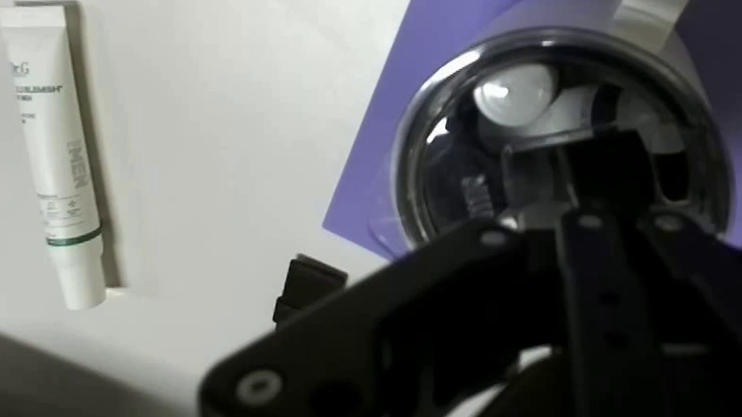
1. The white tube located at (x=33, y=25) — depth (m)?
0.305 meters
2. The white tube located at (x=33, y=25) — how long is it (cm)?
14.3 centimeters
